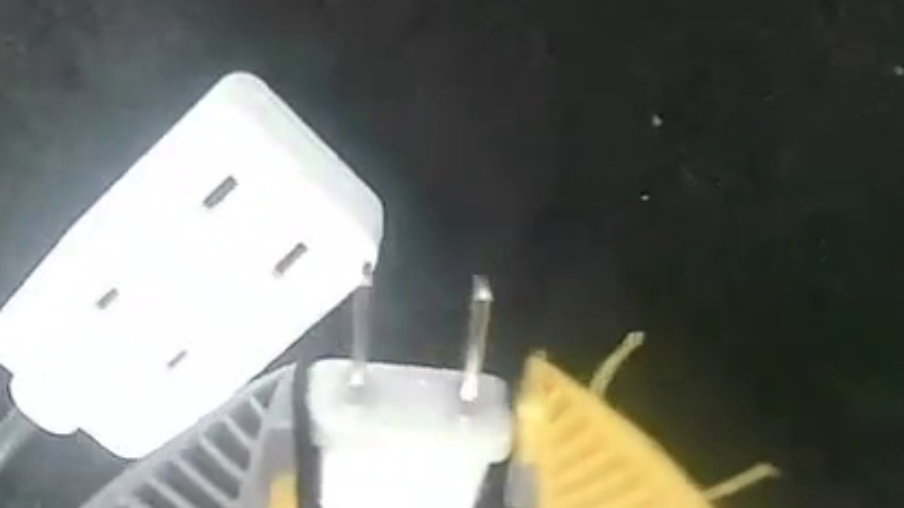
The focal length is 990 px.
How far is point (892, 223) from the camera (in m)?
0.15
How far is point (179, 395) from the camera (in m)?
0.14
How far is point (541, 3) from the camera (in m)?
0.14
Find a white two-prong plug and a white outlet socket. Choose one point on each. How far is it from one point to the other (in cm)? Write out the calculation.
White two-prong plug: at (395, 482), depth ≈ 12.8 cm
White outlet socket: at (192, 264), depth ≈ 13.5 cm
Difference across the image ≈ 3.9 cm
Depth difference = 13.5 - 12.8 = 0.7 cm
Distance = √(difference across the image² + depth difference²) = √(3.9² + 0.7²) = 4.0 cm
